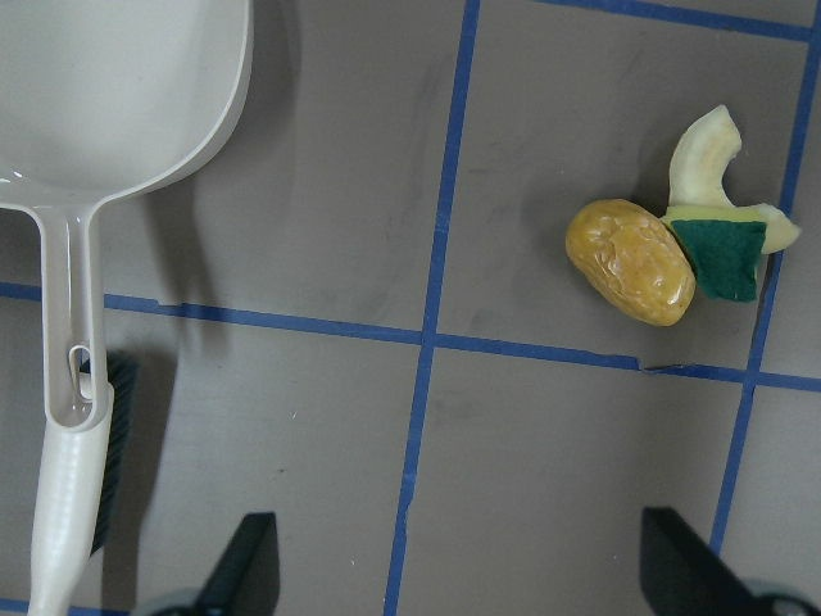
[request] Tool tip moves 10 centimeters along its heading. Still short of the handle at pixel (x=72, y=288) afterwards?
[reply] Yes
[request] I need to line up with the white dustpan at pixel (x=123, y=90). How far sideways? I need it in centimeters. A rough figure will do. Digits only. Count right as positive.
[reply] -21
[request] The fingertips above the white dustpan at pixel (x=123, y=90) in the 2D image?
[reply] No
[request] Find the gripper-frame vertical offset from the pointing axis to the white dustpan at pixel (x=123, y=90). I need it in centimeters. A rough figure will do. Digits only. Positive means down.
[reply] -18
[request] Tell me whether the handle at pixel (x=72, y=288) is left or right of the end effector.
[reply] left
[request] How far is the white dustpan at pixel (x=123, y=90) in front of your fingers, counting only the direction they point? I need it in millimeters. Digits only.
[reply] 250
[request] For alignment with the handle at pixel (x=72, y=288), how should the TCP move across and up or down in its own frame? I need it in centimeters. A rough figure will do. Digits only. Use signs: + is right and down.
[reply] (-21, -5)
